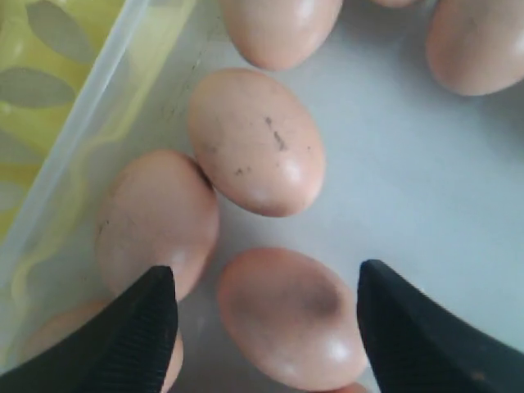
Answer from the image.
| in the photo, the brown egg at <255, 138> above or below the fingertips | above |
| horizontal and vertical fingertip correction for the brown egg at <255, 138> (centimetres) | left by 0, then up by 4 |
